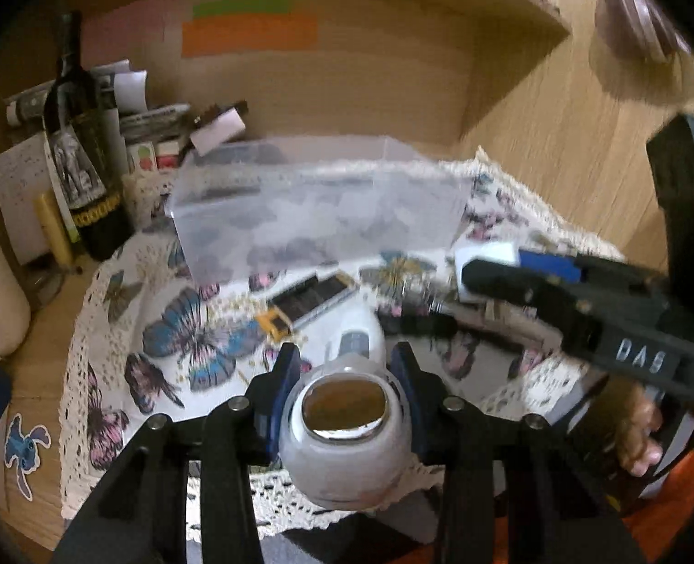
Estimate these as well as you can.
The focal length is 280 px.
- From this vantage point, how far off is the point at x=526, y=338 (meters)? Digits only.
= 0.197
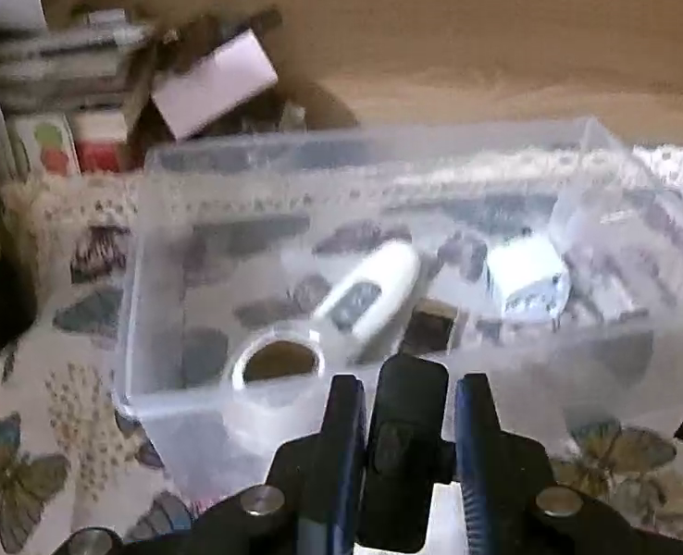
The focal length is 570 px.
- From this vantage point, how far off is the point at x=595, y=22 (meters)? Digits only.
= 0.393
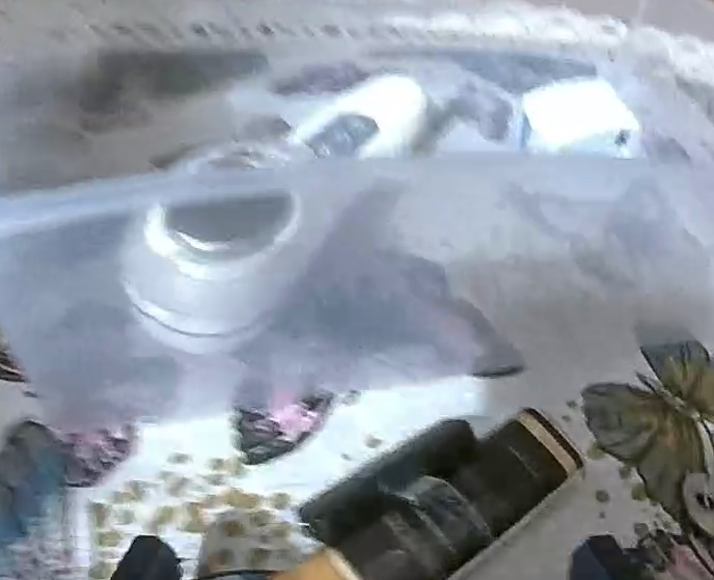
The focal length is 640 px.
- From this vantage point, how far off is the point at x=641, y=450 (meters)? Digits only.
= 0.157
